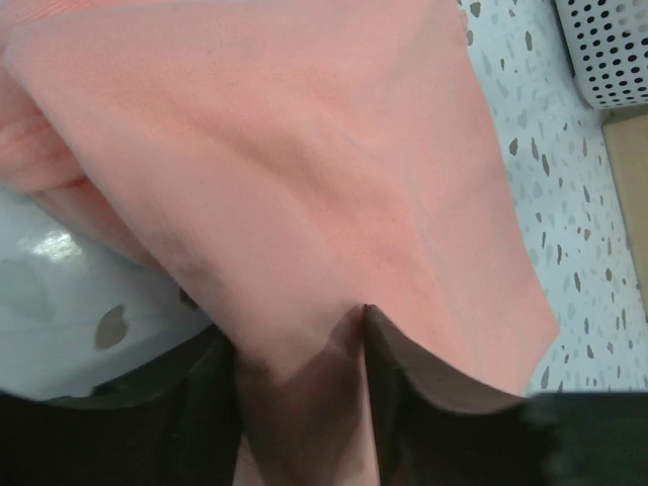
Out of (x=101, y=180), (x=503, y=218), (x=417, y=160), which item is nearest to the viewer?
(x=101, y=180)

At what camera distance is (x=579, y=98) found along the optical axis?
426 mm

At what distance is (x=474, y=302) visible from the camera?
208mm

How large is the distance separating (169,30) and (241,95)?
0.03 metres

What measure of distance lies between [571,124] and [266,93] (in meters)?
0.39

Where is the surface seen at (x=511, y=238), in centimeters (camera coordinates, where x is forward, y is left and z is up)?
(25.0, -11.5, 0.5)

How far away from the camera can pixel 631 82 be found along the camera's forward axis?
1.247ft

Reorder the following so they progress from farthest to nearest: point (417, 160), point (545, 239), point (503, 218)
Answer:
point (545, 239)
point (503, 218)
point (417, 160)

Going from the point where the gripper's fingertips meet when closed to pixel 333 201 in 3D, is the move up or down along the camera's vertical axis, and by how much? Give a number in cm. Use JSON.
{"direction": "up", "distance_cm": 4.1}

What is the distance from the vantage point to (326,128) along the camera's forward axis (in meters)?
0.15

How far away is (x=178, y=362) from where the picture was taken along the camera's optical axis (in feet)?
0.29

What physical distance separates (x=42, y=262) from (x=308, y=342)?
8.2 centimetres

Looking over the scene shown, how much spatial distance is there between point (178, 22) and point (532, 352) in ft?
0.83

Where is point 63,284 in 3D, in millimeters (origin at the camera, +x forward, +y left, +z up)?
(115, 79, -11)

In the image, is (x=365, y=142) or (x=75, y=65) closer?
(x=75, y=65)

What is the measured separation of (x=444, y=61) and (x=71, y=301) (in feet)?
0.68

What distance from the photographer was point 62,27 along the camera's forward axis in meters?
0.10

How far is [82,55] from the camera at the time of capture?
0.10 m

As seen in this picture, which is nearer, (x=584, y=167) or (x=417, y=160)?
(x=417, y=160)

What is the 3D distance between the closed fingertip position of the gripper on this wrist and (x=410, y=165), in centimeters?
8.4

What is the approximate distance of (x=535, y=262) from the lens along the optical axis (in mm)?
320

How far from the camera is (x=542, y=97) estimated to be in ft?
1.18

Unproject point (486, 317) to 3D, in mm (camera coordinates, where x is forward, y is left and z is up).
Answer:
(215, -85, -39)

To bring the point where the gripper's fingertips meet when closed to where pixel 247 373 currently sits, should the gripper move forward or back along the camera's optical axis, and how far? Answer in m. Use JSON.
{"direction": "back", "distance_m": 0.029}

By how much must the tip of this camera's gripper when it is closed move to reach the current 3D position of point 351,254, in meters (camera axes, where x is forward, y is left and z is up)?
(0.002, -0.016, 0.021)

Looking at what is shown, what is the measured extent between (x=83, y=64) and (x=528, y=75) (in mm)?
354

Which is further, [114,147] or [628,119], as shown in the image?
[628,119]
